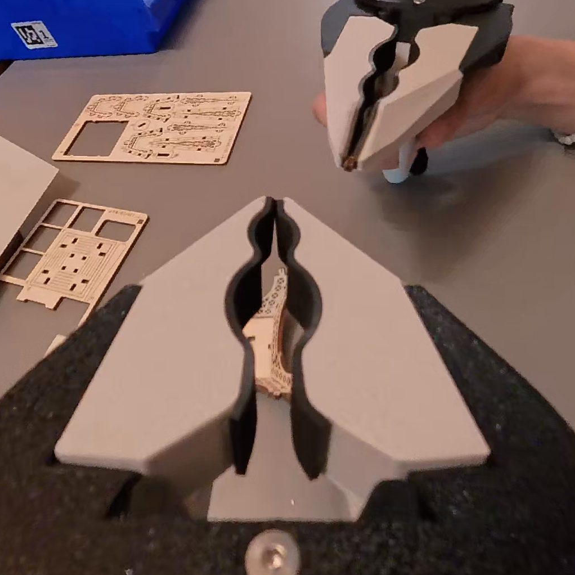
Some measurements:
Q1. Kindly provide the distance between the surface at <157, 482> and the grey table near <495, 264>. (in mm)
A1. Approx. 260 millimeters

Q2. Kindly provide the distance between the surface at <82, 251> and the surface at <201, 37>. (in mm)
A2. Approx. 285 millimeters

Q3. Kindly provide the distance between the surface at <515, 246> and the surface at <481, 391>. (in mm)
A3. Approx. 235 millimeters

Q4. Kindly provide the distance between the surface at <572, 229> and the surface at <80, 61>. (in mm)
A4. Approx. 498 millimeters

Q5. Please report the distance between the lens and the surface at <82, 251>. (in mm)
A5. Approx. 328 millimeters

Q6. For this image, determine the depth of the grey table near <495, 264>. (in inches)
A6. Approx. 10.9 inches

